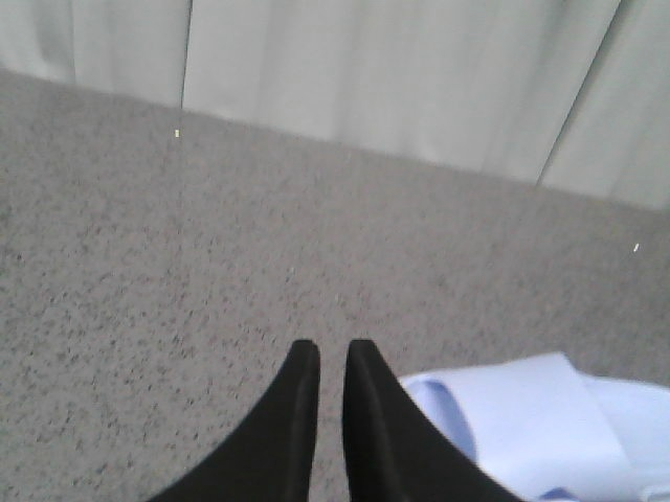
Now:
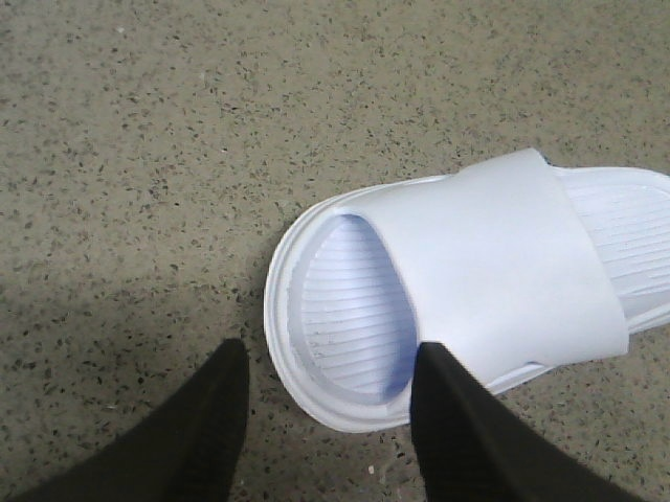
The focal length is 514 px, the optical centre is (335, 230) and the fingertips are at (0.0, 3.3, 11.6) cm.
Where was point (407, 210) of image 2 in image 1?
[472, 380]
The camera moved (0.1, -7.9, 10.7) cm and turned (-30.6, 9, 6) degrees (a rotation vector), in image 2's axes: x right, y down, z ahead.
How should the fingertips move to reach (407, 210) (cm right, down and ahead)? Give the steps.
Same point in image 1: (472, 380)
Lens distortion: small
Without the rotation = (472, 380) rotated by (30.6, -9, -6) degrees = (386, 88)
Parallax in y = 88 − 210 = -122 px
Pixels from centre = 88 − 230 = -142 px
Depth = (focal length × move down − pixels from centre × move ahead) ÷ parallax = (514 × (-7.9) − (-142) × 10.7) ÷ (-122) = (-4060.6 − (-1519.4)) ÷ (-122) = -2541.2 ÷ (-122) = 20.8 cm
Right of the camera = (x − centre x) × depth ÷ focal length = (407 − 335) × 20.8 ÷ 514 = 2.9 cm
Down from the camera = (y − centre y) × depth ÷ focal length = (210 − 230) × 20.8 ÷ 514 = -0.8 cm
From the fingertips = (right, down, depth) − fingertips = (2.9, -0.8, 20.8) − (0.0, 3.3, 11.6) = (2.9, -4.1, 9.2) cm
Between the fingers? no
